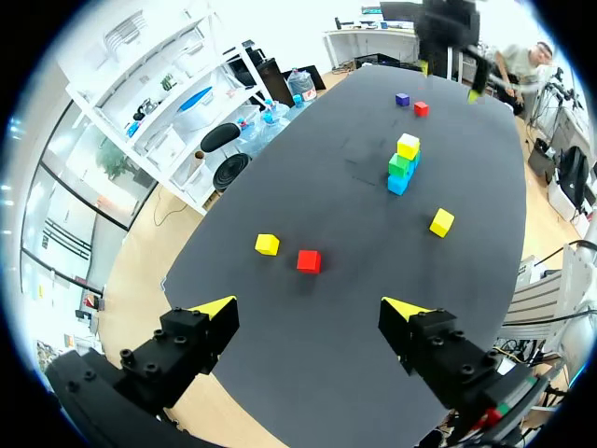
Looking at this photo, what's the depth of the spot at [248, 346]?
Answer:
It's about 30 centimeters away.
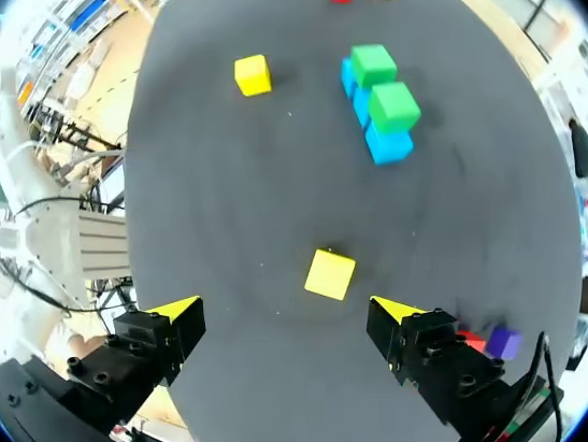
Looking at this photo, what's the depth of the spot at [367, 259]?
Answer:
It's about 19 centimeters away.
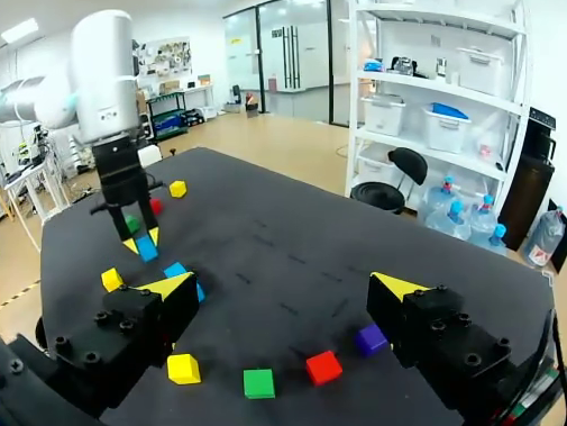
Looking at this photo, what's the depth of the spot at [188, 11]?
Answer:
It's about 301 centimeters away.
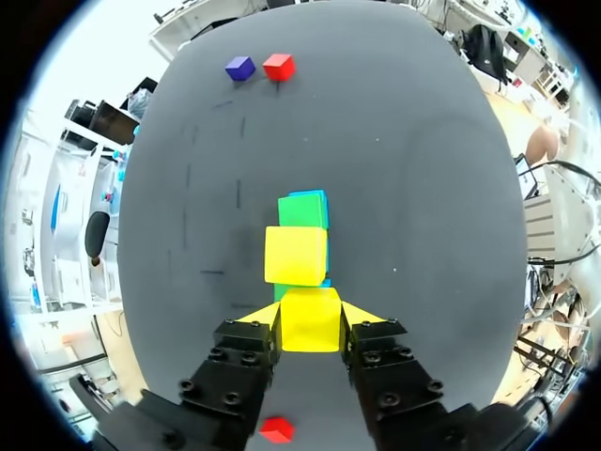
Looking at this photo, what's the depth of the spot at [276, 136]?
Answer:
It's about 21 centimeters away.
